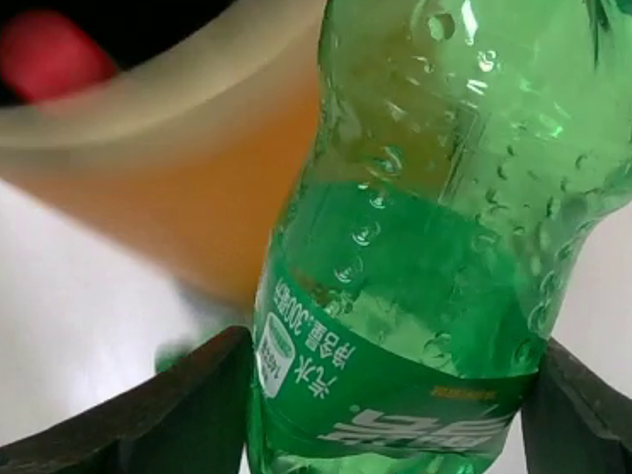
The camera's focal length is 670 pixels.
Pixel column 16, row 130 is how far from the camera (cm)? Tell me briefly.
In camera coordinates, pixel column 16, row 130 has a depth of 22.0 cm.
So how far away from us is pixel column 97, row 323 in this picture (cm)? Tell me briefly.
Pixel column 97, row 323 is at a depth of 48.0 cm.
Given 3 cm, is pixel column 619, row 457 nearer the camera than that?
No.
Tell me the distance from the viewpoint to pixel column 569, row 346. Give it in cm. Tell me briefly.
The camera sees pixel column 569, row 346 at a depth of 39.3 cm.
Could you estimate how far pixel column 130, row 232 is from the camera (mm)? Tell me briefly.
The z-distance from the camera to pixel column 130, row 232 is 311 mm.
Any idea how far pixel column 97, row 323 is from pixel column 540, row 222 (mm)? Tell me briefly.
The Euclidean distance from pixel column 97, row 323 to pixel column 540, row 222 measures 422 mm.
